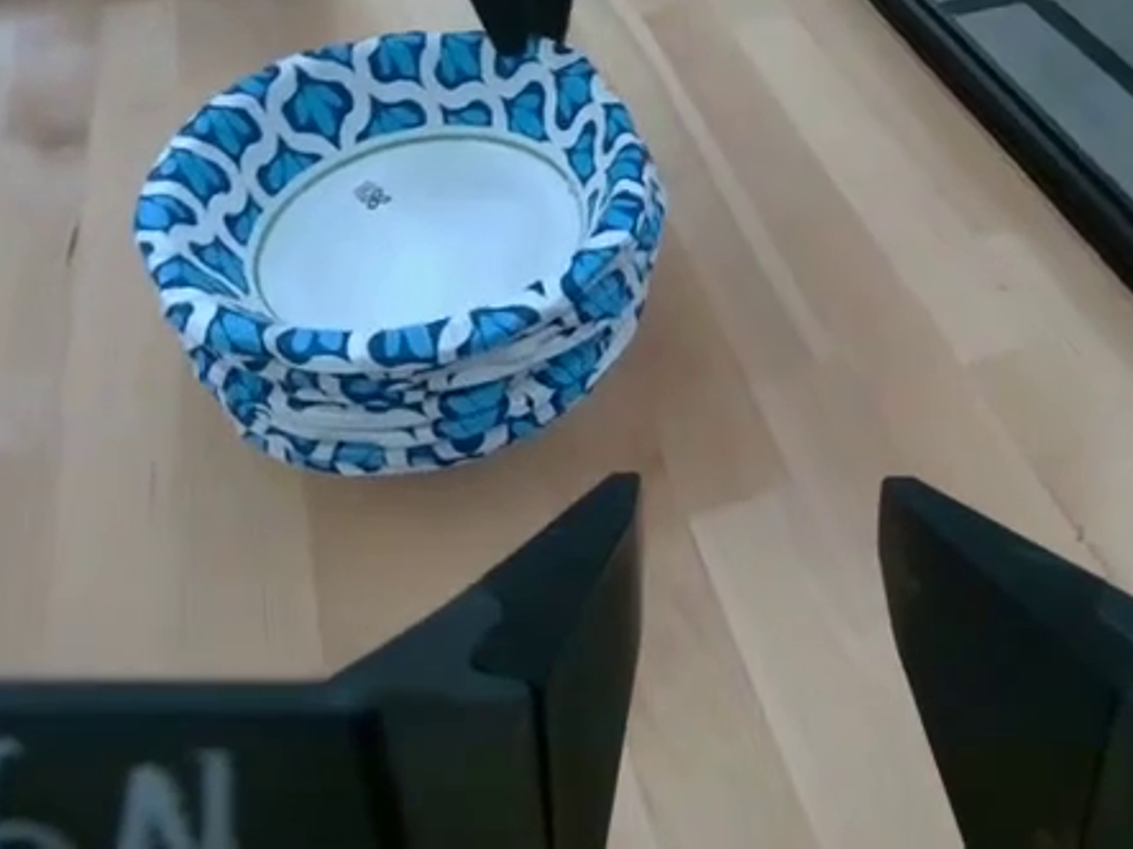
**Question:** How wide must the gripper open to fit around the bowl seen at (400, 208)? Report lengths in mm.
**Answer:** 174 mm.

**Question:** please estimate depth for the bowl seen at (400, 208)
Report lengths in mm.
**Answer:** 349 mm.

